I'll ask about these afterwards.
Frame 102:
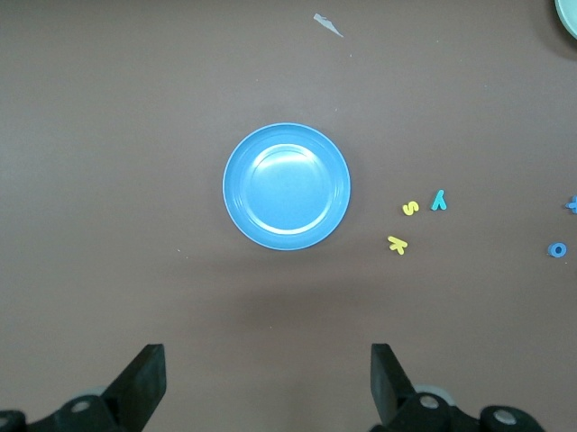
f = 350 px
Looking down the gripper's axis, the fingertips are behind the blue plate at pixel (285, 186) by 404 millimetres.
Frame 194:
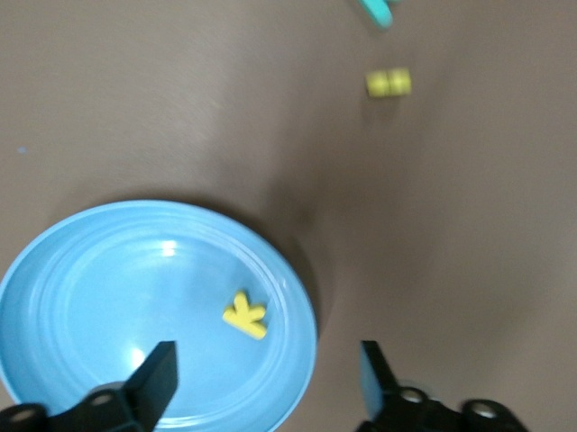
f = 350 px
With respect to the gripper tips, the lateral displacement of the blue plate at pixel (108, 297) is 110 millimetres left.
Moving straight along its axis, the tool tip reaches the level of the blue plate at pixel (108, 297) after 64 millimetres.
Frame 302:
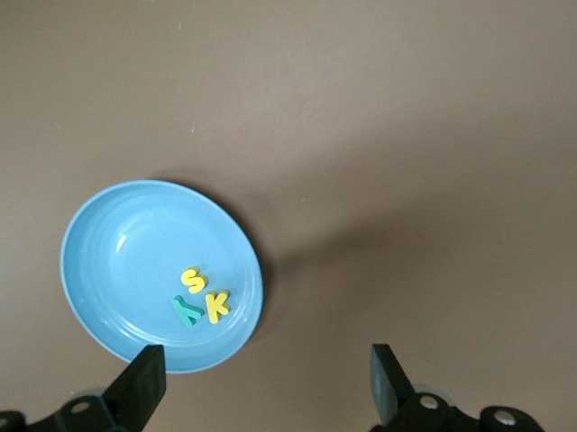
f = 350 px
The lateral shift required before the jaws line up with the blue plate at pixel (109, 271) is 172 millimetres left.
